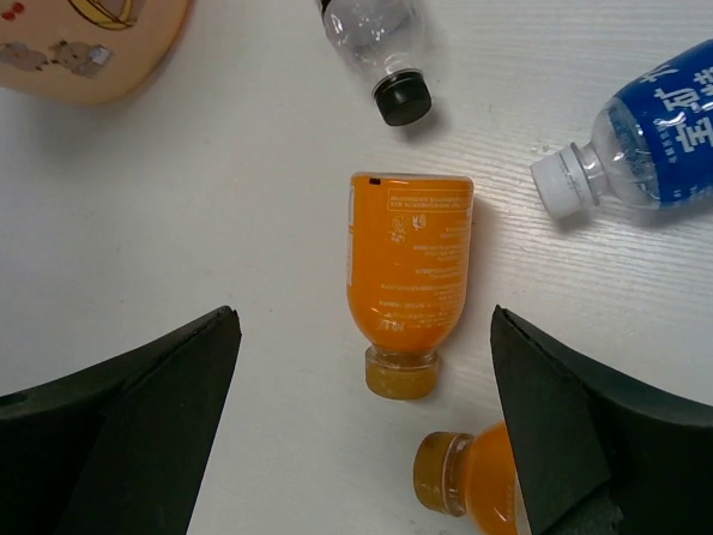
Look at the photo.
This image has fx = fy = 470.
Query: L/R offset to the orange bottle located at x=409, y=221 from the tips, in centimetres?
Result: 1.8 centimetres right, roughly.
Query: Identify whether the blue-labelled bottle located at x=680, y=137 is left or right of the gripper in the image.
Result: My answer: right.
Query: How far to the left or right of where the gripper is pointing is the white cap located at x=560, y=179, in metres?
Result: 0.087 metres right, roughly.
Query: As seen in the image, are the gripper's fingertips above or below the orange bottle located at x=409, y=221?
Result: In the image, the gripper's fingertips are below the orange bottle located at x=409, y=221.
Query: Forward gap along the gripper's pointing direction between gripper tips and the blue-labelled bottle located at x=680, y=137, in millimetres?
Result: I'd say 75 millimetres.
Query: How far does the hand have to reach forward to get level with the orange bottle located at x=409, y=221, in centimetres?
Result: Still 7.1 centimetres.
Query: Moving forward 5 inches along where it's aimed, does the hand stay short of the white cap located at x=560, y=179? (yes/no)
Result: No.
